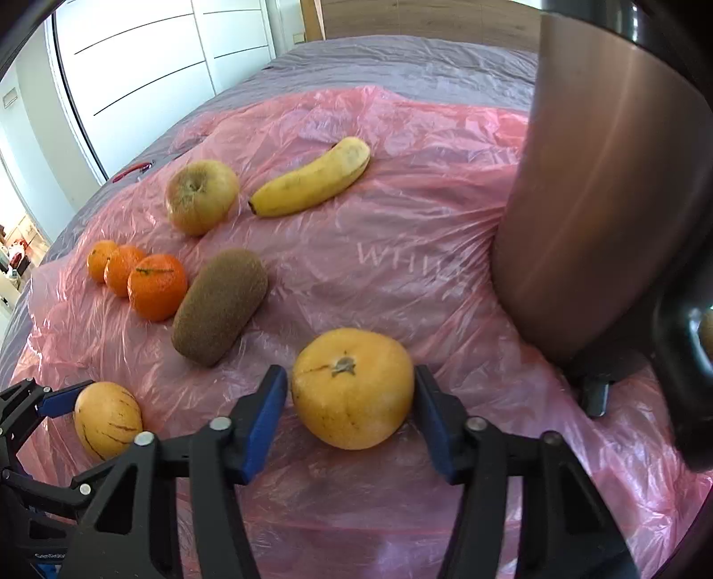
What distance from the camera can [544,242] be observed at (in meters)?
0.096

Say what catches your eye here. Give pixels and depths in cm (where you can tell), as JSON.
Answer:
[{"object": "yellow-orange citrus", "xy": [351, 387], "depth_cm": 9.2}, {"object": "kettle", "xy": [592, 214]}]

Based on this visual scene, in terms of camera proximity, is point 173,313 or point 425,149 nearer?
point 173,313

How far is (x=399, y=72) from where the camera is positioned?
1.766ft

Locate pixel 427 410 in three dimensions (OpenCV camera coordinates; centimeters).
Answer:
(2.8, 4.0, 9.0)

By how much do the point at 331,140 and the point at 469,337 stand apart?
0.746 ft

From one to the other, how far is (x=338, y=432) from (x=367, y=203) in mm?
150

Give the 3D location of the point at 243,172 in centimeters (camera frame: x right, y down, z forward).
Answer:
(-10.0, -12.0, 22.7)

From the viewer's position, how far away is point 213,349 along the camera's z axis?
5.13 inches

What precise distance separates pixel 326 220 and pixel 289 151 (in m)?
0.112

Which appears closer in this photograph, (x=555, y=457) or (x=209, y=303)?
(x=555, y=457)

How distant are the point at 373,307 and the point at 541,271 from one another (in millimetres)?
86

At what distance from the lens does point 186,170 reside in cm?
18.5

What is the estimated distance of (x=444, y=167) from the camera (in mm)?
195

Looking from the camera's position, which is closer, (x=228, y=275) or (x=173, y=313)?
(x=228, y=275)

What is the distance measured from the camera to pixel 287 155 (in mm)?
232

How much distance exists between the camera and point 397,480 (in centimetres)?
8.6

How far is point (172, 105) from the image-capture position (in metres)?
0.745
